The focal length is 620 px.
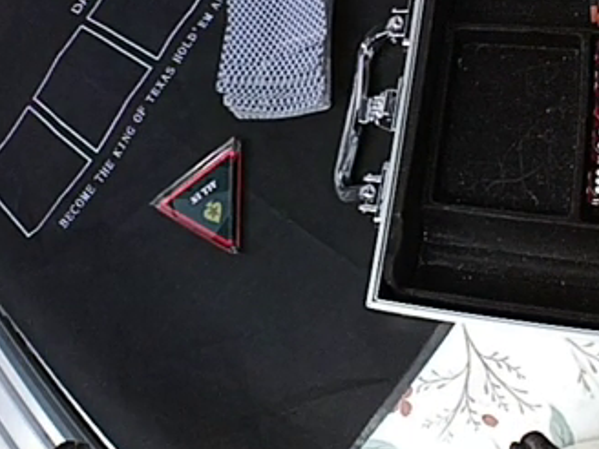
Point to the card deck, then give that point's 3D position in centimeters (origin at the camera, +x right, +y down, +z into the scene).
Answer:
(274, 22), at (-1.4, -11.8, 35.1)

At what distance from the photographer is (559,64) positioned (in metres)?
0.30

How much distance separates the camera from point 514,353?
0.943ft

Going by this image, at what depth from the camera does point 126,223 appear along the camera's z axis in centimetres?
38.8

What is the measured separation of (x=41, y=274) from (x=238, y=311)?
0.15 m

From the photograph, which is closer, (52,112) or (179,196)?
(179,196)

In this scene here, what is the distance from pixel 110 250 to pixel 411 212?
0.20 meters

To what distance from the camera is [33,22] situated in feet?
1.57

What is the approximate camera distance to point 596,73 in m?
0.28

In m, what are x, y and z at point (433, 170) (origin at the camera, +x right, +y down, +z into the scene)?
(0.066, -0.026, 0.302)

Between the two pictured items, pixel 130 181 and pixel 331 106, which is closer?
pixel 331 106

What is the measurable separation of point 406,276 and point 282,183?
98 millimetres

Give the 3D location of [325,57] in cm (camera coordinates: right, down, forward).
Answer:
(1.5, -9.3, 34.0)

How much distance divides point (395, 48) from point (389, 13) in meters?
0.03

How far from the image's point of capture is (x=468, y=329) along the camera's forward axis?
0.30 meters

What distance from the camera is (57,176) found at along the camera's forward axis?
42.2 centimetres

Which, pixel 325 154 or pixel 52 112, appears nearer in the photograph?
pixel 325 154

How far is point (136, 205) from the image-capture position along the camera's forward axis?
38.9 centimetres

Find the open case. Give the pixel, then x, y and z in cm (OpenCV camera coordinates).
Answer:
(581, 313), at (12.4, 4.1, 25.6)
